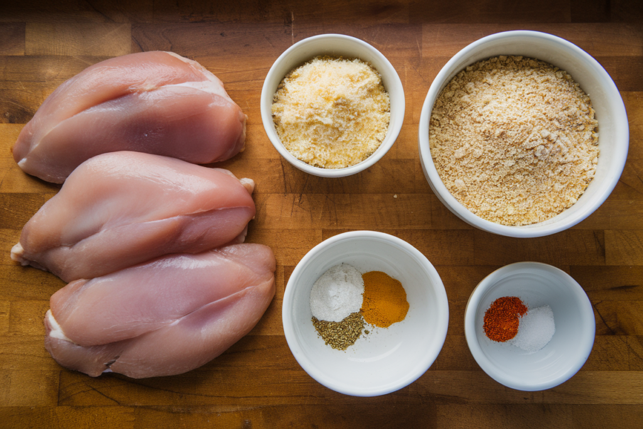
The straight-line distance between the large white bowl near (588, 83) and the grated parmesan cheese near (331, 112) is seven inches.
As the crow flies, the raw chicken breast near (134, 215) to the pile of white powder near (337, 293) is seven inches.
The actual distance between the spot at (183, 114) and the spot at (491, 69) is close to nine inches.
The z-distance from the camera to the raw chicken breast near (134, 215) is twelve inches.
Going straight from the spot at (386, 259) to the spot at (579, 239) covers seven inches.
